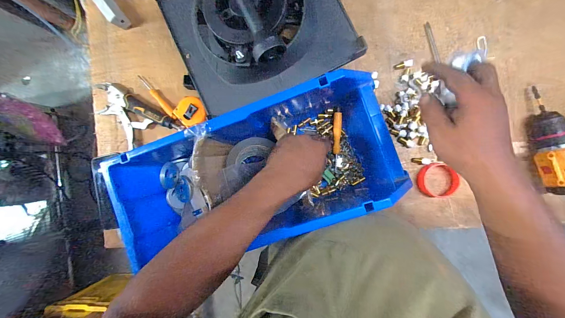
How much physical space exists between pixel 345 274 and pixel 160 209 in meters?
0.361

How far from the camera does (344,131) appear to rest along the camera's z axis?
47.9cm

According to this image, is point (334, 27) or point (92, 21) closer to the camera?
point (334, 27)

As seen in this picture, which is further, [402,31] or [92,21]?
[92,21]

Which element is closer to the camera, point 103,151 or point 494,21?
point 494,21

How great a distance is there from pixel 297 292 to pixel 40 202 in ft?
6.201

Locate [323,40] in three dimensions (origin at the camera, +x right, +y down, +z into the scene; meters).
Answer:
(0.071, -0.203, 0.408)

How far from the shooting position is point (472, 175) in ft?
0.819

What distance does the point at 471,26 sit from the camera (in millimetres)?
464

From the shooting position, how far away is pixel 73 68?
1522mm

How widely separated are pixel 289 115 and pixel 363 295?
1.195ft

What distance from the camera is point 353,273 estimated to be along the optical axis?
0.222m

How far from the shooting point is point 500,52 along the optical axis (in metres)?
0.457

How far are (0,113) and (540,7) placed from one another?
1.786 meters

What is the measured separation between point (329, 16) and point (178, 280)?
0.452 metres

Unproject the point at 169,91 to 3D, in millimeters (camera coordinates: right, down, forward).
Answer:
(-257, -155, 545)

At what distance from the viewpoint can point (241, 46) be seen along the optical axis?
38.8cm

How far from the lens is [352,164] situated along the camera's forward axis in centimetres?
47.8

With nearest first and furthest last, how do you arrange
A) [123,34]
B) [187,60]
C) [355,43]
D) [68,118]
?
[355,43]
[187,60]
[123,34]
[68,118]

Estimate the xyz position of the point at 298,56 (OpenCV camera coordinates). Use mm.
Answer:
(27, -175, 409)

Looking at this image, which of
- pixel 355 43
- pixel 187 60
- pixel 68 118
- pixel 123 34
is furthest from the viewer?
pixel 68 118

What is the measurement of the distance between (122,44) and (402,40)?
61.7cm

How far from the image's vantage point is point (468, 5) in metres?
0.464
